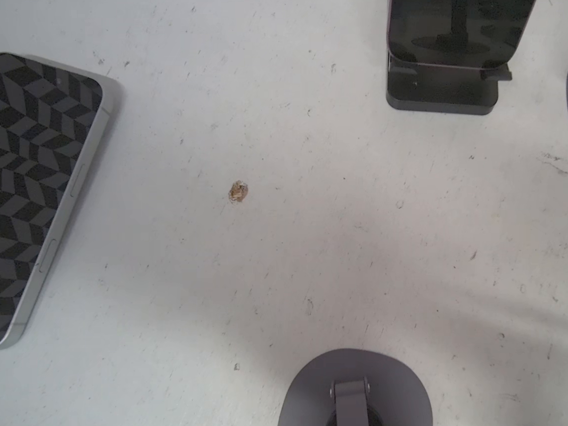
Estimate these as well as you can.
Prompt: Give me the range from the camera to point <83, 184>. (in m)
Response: roughly 0.236 m

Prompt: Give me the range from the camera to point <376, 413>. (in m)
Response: roughly 0.161 m

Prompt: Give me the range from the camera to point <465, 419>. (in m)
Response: roughly 0.153 m

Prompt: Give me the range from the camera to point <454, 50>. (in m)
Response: roughly 0.179 m

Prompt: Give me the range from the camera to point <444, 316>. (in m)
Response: roughly 0.171 m

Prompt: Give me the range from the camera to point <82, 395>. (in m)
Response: roughly 0.200 m

